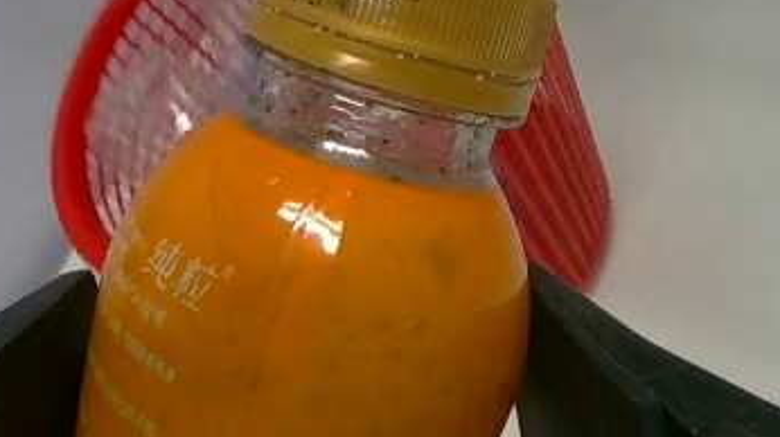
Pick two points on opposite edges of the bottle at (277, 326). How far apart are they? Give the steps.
Actual size ≈ 5.6 cm
Opposite edges: (99, 297), (521, 366)
Size in pixels = √((521 − 99)² + (366 − 297)²) = 428 px
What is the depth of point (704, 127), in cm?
49.6
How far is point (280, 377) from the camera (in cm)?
10.1
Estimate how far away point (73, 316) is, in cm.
13.4
